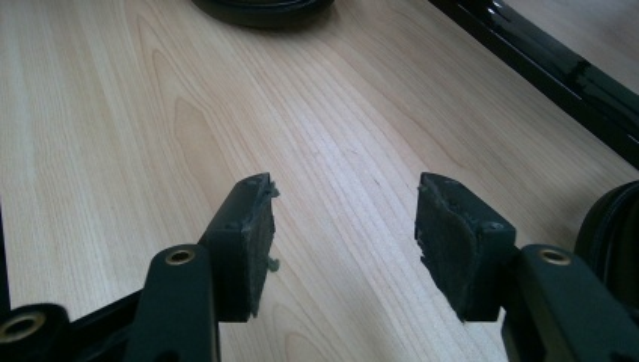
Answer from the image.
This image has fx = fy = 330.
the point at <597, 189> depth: 179 millimeters.
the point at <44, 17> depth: 289 millimeters.
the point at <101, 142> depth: 221 millimeters.
